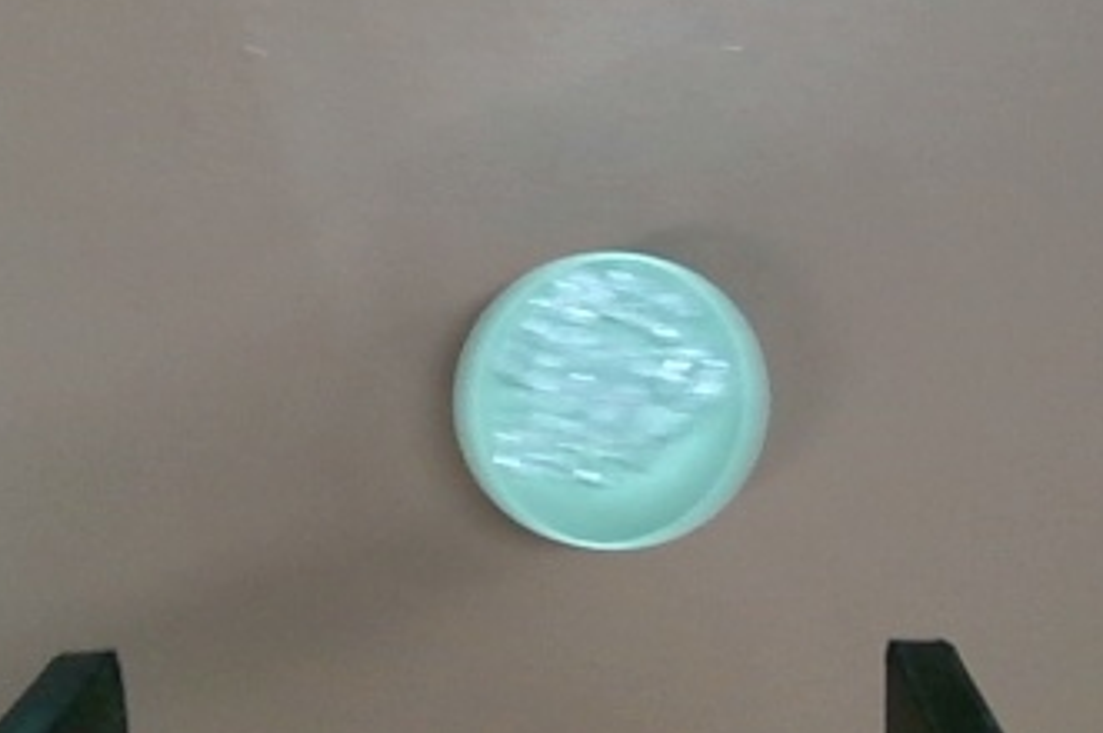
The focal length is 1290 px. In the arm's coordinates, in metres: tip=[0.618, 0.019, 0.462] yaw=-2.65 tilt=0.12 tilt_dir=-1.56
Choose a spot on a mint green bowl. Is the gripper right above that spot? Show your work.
Mint green bowl: at (611, 394)
Spot straight below the gripper: (509, 325)
Error right in the picture ≈ 0.047 m
Error up in the picture ≈ -0.034 m
Picture right, in the arm's axes = (cos(yaw), sin(yaw)) = (cos(-2.65), sin(-2.65)) = (-0.882, -0.472)
Picture up, in the arm's axes = (-sin(yaw), cos(yaw)) = (0.472, -0.882)
Move = error right × picture right + error up × picture up = 0.047 × (-0.882, -0.472) + (-0.034) × (0.472, -0.882) = (-0.058, 0.008) m
Target = tip + move = (0.618, 0.019) + (-0.058, 0.008) = (0.560, 0.027) m
Length of the move = √((-0.058)² + 0.008²) = 0.059 m
Lined up (within 0.02 m)? 0.059 ≥ 0.02, so no
